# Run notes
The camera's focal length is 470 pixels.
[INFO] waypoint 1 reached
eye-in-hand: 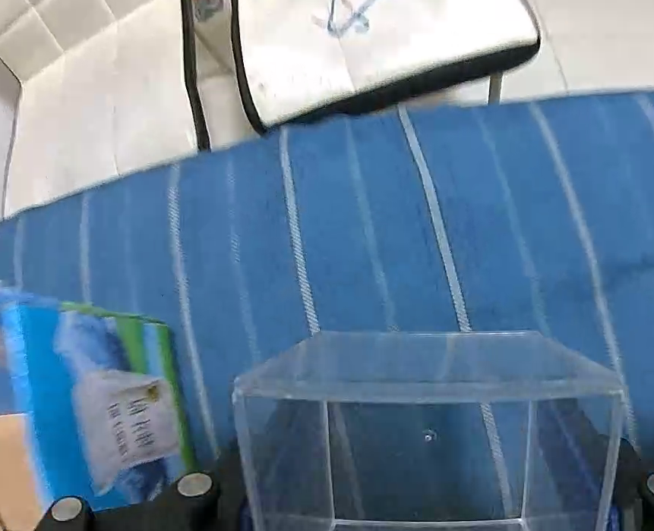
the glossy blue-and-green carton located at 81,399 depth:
14.1 centimeters
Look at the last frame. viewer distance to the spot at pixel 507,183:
22.2 centimeters
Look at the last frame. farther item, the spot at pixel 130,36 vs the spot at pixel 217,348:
the spot at pixel 130,36
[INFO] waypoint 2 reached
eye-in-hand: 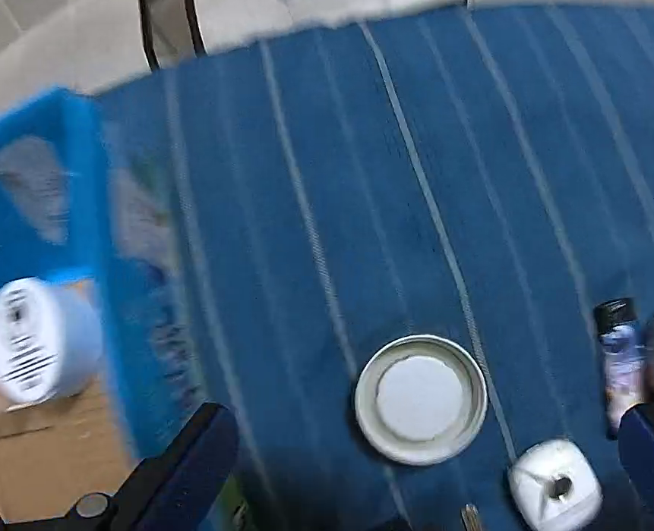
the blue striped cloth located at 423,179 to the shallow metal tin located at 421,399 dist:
12.0 centimeters
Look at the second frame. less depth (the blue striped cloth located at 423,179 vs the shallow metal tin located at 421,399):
the shallow metal tin
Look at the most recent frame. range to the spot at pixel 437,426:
21.5 centimeters
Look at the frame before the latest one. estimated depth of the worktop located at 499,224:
21.9 centimeters
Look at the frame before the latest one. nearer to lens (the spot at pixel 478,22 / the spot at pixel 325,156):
the spot at pixel 325,156
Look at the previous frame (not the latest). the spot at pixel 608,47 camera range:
96.6 centimeters
